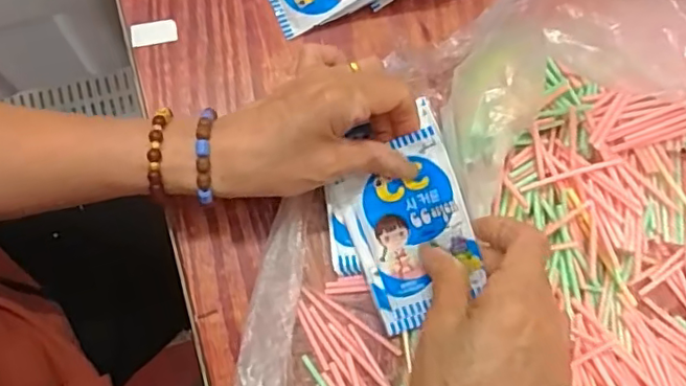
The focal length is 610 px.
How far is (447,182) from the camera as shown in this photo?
1.219 ft

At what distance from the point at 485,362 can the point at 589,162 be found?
17.2 cm

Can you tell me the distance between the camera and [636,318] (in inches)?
15.81

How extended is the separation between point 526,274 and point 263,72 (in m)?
0.222

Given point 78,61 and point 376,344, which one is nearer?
point 376,344

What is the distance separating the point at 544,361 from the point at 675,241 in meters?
0.156

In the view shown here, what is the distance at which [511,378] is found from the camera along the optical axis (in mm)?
303

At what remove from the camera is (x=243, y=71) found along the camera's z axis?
16.70 inches

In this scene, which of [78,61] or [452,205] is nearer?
[452,205]

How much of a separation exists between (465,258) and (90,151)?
221 millimetres

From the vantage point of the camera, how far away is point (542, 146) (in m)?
0.411

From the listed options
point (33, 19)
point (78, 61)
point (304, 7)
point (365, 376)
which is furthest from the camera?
point (78, 61)

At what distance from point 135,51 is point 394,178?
0.203 m

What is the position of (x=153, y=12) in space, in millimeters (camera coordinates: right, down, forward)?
(-138, -131, 427)

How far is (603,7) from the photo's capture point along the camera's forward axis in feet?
1.125

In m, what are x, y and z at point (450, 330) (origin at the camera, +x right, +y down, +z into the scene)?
(0.052, 0.067, 0.314)

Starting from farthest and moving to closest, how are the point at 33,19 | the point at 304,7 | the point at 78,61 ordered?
the point at 78,61
the point at 33,19
the point at 304,7

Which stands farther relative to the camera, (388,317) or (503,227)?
(388,317)

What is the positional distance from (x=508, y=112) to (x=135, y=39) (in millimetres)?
259

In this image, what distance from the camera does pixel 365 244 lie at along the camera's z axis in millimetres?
388

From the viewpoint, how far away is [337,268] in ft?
1.268

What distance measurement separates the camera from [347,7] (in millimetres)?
425

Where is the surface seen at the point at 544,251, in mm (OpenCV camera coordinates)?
(100, 29, 320)
